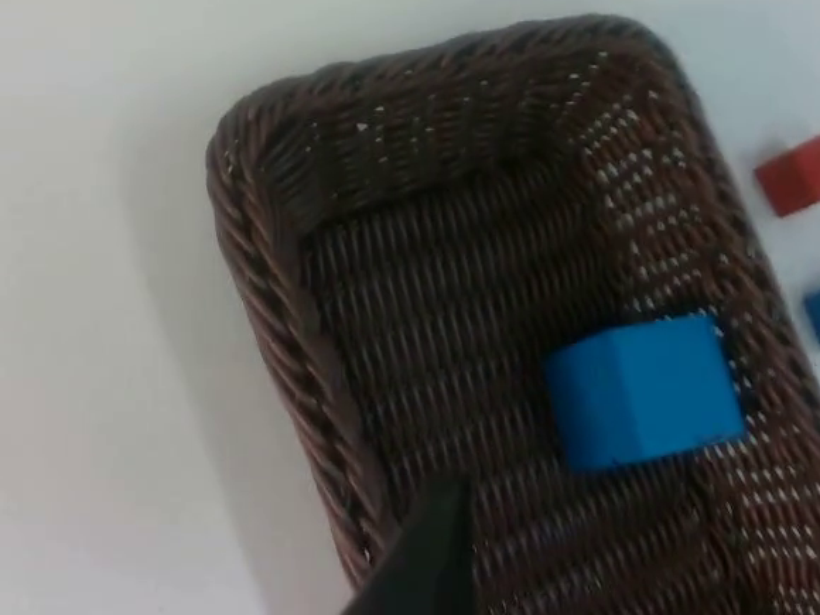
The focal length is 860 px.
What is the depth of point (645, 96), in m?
0.35
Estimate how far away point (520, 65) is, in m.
0.33
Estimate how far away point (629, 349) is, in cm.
31.7
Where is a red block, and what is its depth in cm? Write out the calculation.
Position in the image: (806, 176)
Endpoints: (791, 149), (816, 201)
Apparent size = sqrt((816 - 791)^2 + (201 - 149)^2) = 58 px
True size: about 2.7 cm
Distance from the camera = focal length * true size / apparent size = 860 * 2.7 / 58 = 40.0 cm
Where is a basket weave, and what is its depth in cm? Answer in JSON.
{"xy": [447, 211], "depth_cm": 36.6}
